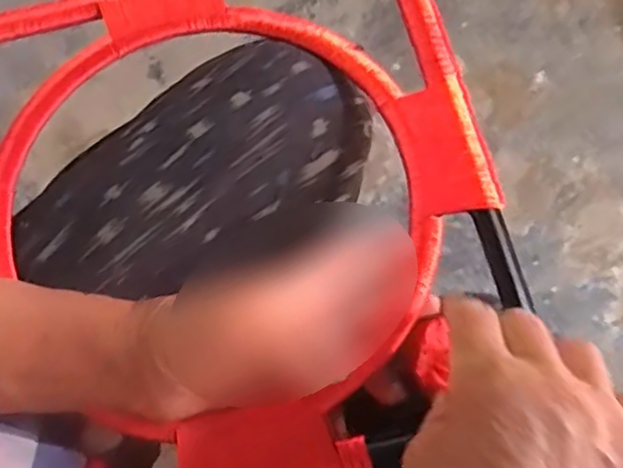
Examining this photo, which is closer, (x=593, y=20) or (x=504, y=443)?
(x=504, y=443)

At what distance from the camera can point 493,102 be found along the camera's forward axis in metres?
0.908

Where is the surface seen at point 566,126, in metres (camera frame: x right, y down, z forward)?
(0.330, -0.140, 0.914)

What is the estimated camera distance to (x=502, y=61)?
0.904 metres

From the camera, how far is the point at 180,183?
0.375 metres

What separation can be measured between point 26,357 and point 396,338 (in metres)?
0.194

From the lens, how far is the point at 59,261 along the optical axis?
364 mm

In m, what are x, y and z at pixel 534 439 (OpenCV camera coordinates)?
(0.082, 0.077, 0.255)

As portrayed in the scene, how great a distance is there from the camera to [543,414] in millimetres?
260

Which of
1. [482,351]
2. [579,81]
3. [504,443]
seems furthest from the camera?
[579,81]

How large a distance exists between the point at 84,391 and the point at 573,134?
0.780 m

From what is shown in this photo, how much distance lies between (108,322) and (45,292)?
0.042 meters

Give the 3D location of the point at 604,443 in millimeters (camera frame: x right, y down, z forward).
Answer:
(110, 80, 262)

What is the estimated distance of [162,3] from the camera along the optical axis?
425 millimetres

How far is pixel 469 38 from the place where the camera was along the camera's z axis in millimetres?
948

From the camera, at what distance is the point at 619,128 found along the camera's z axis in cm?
92.6

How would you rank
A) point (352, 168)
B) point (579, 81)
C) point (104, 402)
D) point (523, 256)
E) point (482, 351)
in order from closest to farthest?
1. point (482, 351)
2. point (104, 402)
3. point (352, 168)
4. point (523, 256)
5. point (579, 81)

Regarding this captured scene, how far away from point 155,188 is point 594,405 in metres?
0.244

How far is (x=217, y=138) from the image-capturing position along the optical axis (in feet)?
1.266

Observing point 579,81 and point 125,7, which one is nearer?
point 125,7

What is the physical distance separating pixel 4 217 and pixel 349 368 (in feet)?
0.728

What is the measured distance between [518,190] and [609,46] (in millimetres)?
258

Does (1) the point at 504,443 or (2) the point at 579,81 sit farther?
(2) the point at 579,81
